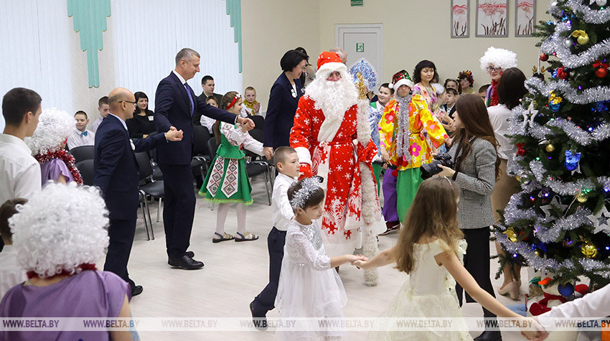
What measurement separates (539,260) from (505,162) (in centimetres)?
109

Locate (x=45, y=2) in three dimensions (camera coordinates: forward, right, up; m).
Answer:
(7.10, -2.98, 1.93)

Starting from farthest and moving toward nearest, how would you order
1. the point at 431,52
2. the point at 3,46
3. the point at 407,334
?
the point at 431,52
the point at 3,46
the point at 407,334

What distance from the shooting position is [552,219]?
366 cm

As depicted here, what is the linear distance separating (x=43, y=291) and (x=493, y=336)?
277 centimetres

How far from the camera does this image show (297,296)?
10.9ft

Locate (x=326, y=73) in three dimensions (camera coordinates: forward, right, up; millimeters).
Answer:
(4772, 169, 748)

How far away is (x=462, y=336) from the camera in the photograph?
279cm

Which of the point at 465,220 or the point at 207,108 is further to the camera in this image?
the point at 207,108

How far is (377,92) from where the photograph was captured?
10.7 metres

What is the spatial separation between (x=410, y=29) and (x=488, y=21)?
1.39 m

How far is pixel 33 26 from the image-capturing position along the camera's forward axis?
23.0ft

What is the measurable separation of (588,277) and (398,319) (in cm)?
136

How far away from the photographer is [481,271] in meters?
3.70

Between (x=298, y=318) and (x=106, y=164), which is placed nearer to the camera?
(x=298, y=318)

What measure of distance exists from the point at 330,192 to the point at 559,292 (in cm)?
181

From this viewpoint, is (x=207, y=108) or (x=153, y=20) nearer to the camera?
(x=207, y=108)

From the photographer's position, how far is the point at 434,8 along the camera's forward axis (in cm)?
1077

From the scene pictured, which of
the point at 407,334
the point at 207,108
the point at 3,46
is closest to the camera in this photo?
the point at 407,334

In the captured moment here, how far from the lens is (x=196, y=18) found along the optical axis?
9.16m

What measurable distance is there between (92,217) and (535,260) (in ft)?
9.05

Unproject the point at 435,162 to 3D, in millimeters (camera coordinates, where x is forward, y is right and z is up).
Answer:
(3609, 761, 46)

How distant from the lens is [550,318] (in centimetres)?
264
